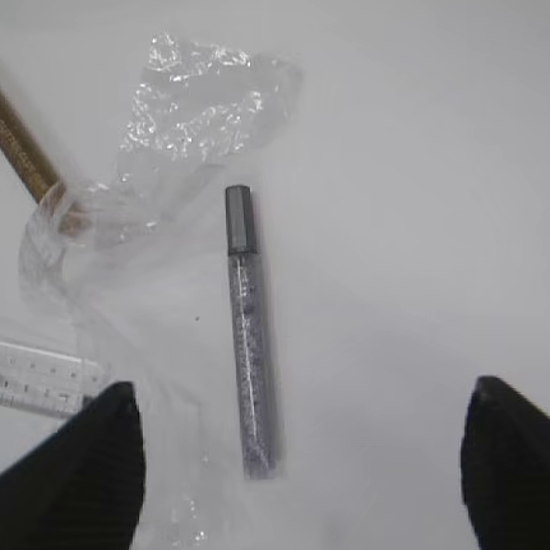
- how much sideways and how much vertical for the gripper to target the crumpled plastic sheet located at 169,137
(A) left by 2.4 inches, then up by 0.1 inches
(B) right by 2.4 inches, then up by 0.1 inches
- A
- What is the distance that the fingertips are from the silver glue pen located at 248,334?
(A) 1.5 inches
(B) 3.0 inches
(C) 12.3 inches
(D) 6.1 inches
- D
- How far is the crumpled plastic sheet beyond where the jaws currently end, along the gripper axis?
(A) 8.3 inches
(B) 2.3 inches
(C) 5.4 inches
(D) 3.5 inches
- A
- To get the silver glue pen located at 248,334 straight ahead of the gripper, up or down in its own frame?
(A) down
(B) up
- A
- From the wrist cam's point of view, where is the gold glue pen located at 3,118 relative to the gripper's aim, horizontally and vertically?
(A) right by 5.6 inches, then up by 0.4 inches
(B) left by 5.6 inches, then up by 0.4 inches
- B
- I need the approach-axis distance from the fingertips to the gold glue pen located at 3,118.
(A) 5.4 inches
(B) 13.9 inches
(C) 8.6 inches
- C
